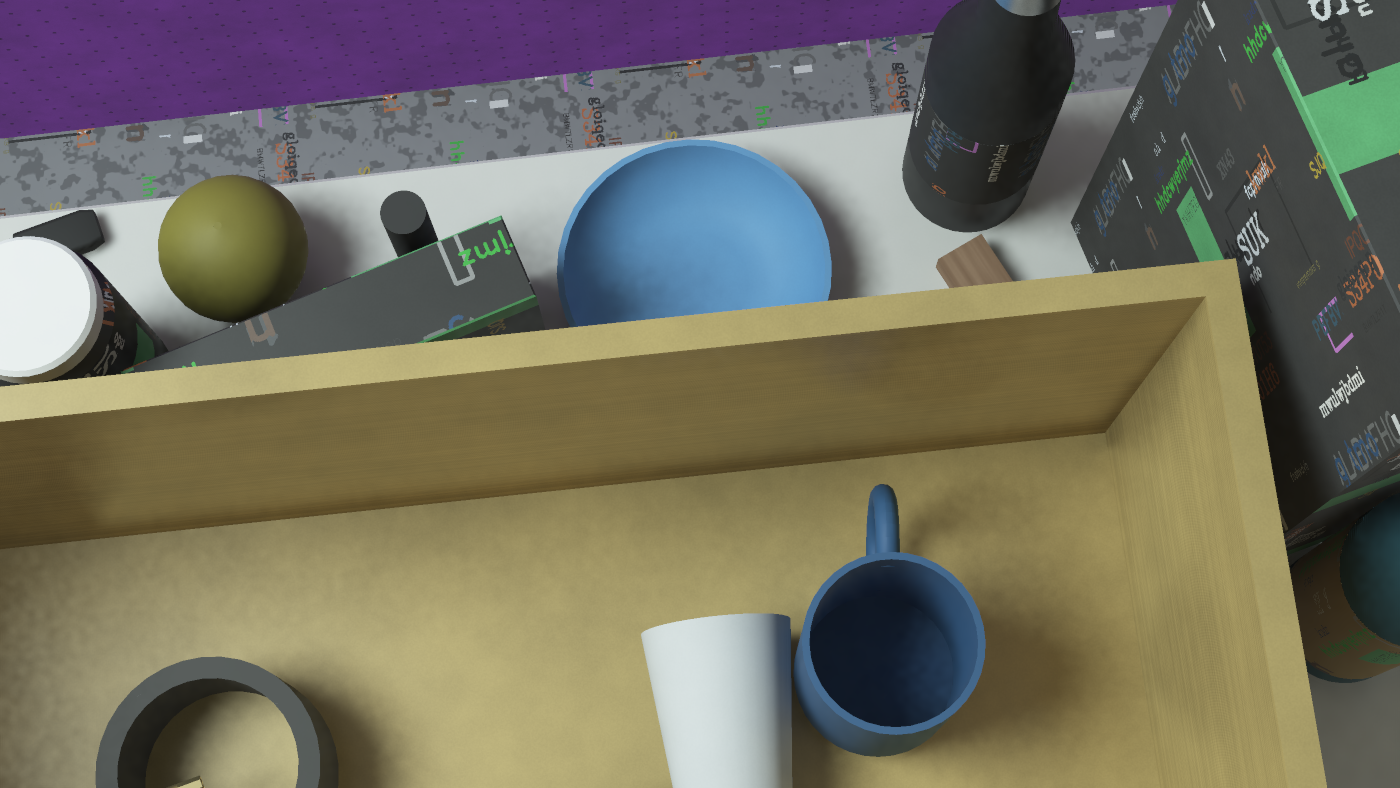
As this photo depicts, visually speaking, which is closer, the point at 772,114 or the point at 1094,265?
the point at 1094,265

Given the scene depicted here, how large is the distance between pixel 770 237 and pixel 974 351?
0.685 feet

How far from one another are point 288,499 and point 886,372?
0.28 m

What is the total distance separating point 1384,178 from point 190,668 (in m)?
0.53

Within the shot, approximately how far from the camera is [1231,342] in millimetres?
808

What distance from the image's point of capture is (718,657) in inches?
36.85

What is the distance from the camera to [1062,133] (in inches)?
41.81

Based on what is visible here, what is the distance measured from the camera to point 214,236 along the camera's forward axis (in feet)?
3.22

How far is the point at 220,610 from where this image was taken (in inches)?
39.59

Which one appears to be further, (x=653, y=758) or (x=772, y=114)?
(x=772, y=114)

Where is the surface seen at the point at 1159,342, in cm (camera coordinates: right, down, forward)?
(17.8, -2.0, 87.1)

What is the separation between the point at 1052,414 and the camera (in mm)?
975

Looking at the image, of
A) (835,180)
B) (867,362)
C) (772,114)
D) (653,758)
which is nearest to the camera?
(867,362)

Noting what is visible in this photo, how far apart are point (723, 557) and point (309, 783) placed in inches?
8.19

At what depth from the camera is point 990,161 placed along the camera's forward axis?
957 millimetres

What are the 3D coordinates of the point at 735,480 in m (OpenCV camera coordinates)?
(0.016, 0.039, 1.019)

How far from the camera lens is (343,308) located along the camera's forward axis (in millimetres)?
945
